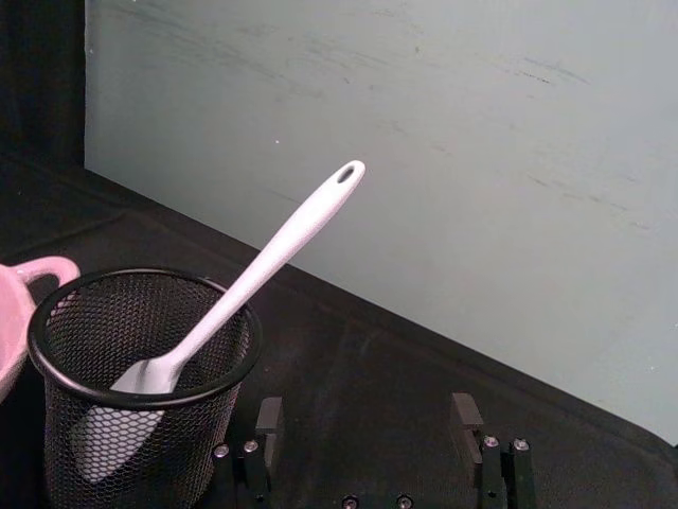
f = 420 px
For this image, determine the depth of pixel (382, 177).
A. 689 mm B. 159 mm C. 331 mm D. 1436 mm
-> A. 689 mm
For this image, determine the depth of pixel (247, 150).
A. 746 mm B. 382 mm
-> A. 746 mm
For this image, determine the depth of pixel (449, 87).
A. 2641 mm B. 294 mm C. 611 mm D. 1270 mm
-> C. 611 mm
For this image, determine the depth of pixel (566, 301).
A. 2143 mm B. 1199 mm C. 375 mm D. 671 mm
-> D. 671 mm
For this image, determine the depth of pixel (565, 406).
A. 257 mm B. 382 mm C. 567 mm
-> B. 382 mm
